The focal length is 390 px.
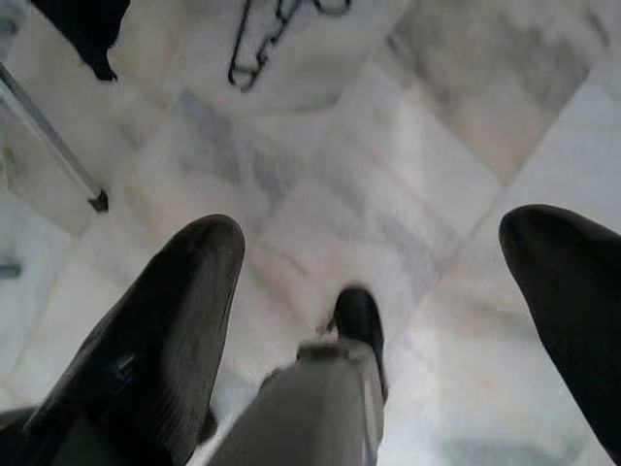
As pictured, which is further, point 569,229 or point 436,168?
point 436,168

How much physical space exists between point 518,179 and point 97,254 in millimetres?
729

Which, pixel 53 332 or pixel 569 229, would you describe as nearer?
pixel 569 229

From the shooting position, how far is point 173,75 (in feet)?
2.28

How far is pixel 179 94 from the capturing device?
69.1cm

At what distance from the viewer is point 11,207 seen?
709 mm

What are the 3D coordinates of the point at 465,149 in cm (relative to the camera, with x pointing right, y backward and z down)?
(25.4, -63.3, -12.8)

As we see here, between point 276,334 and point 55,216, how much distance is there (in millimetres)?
454

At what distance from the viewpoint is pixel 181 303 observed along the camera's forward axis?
6.6cm

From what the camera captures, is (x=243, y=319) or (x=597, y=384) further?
(x=243, y=319)

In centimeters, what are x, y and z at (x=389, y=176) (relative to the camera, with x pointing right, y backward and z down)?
(13.1, -64.2, -8.6)

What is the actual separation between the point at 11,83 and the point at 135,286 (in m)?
0.62

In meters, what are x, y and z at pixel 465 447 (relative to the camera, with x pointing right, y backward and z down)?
(0.243, -0.603, 0.343)

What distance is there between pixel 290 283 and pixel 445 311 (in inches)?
10.01

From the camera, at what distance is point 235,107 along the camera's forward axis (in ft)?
2.22

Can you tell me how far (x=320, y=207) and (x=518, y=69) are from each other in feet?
1.30

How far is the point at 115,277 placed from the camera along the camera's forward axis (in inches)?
26.79

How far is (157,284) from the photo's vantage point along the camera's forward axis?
0.221 feet

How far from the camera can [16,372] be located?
0.69 meters

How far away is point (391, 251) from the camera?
633mm

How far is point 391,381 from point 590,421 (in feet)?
1.94
